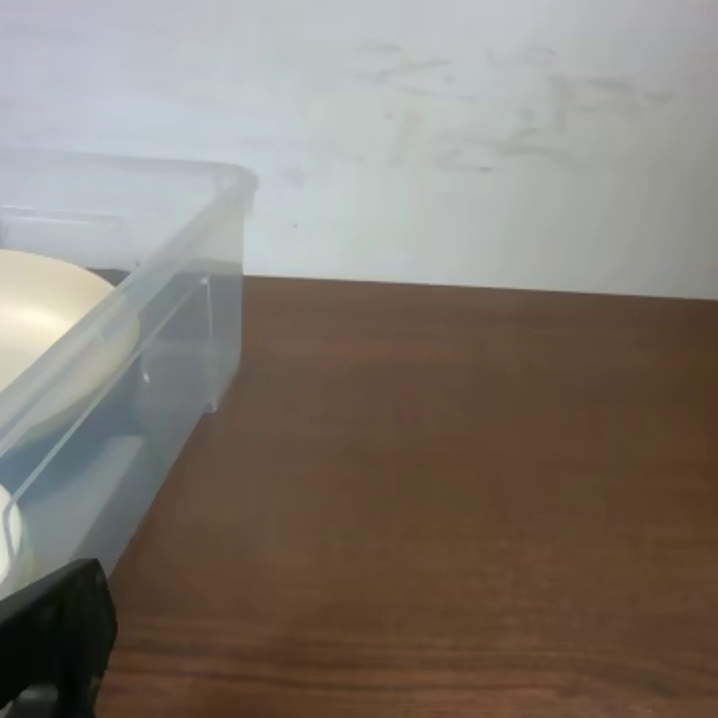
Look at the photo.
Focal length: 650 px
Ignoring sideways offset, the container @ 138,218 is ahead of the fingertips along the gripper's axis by 0.359 m.
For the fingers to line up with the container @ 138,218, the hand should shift 0.194 m to the left.
